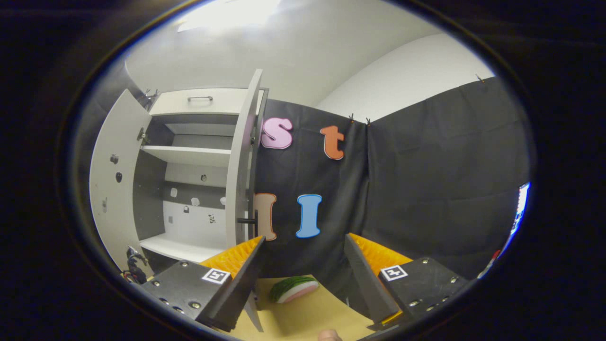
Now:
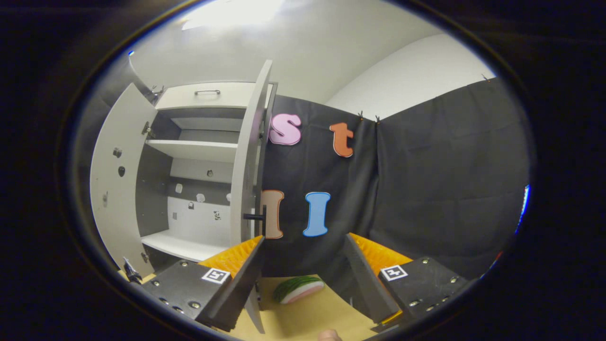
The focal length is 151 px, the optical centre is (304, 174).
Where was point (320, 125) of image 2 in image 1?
[311, 129]
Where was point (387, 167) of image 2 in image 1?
[378, 169]
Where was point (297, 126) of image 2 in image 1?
[288, 130]
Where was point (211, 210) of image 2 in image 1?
[206, 213]
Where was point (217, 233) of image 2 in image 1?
[212, 235]
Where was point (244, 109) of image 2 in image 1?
[236, 115]
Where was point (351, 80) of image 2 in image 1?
[343, 82]
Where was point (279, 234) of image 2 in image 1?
[273, 236]
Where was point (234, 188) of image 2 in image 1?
[228, 191]
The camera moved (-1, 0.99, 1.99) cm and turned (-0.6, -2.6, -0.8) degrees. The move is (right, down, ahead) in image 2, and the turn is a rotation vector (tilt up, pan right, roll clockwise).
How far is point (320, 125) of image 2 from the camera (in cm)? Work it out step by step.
Same point in image 1: (311, 129)
Lens distortion: too large to triangulate
Depth by eye ≈ 94.2 cm
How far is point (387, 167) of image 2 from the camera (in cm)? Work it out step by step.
Same point in image 1: (378, 169)
Lens distortion: too large to triangulate
Depth by eye ≈ 92.5 cm
